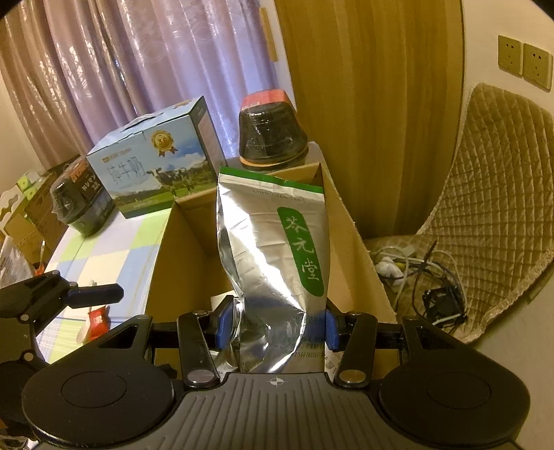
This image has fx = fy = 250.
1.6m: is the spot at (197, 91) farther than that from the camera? no
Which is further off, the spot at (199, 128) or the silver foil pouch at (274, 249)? the spot at (199, 128)
